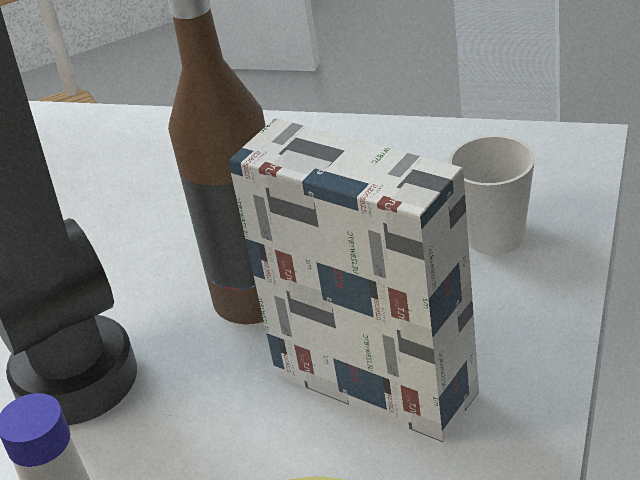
From where the picture was taken, the bottle located at 204,153 is about 0.913 m away.
Of point 170,358 and the box located at 361,272, the camera is closer to the box located at 361,272.
Measured from the camera, the farther of point 508,173 and point 110,99 is point 110,99.
